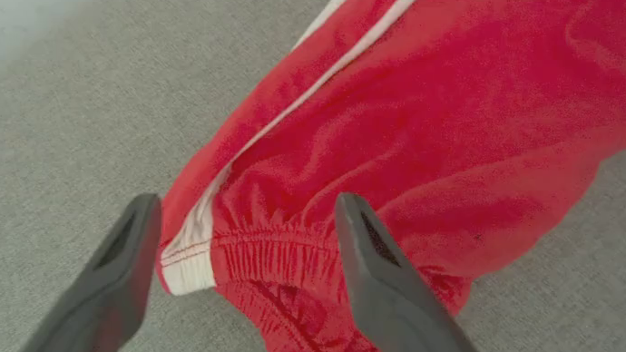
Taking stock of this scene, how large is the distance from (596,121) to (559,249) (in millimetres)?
55

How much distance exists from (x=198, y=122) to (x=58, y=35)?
0.119m

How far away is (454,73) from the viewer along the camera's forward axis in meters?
0.205

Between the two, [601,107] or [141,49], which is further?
[141,49]

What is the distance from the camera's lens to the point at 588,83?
7.69 inches

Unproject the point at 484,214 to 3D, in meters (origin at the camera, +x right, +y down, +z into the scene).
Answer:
(0.066, 0.015, 0.180)

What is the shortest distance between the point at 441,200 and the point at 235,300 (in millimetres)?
89

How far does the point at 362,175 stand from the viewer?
182 mm

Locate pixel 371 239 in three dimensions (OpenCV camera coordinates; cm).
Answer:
(1.2, 1.3, 9.3)

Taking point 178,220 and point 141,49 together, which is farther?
point 141,49

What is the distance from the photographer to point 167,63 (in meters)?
0.239

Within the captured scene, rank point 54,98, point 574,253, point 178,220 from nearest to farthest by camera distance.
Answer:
point 178,220
point 574,253
point 54,98

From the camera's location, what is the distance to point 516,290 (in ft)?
0.629

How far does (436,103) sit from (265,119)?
0.076m

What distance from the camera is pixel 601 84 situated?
0.637 feet

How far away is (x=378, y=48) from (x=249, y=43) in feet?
0.243

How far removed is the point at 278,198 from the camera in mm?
174

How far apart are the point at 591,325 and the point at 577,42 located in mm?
117

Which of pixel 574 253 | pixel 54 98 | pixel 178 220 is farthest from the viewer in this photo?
pixel 54 98

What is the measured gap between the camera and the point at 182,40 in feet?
0.804

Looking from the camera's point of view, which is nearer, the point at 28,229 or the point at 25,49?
the point at 28,229

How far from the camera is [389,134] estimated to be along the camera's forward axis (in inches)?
7.65

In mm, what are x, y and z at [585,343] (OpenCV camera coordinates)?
(108, 67, 186)
